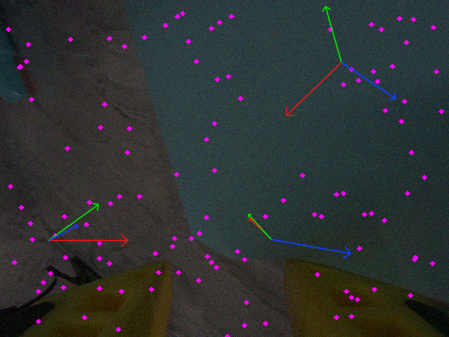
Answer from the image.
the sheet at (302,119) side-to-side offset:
1.9 cm to the right.
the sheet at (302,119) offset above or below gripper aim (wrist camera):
5.3 cm up.
